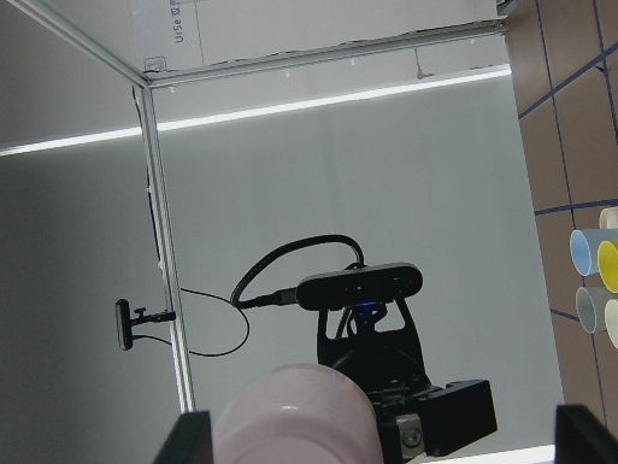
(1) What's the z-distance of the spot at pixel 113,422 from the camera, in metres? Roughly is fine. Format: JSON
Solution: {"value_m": 2.55}
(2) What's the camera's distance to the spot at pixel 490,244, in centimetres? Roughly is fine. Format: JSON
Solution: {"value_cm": 243}
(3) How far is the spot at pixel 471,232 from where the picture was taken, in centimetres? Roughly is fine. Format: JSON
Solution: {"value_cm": 244}
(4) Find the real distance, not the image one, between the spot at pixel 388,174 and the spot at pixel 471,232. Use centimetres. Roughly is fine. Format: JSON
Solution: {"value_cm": 45}
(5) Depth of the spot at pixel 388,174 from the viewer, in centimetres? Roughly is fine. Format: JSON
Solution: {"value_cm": 248}
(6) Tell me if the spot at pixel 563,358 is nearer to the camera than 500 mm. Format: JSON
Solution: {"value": false}
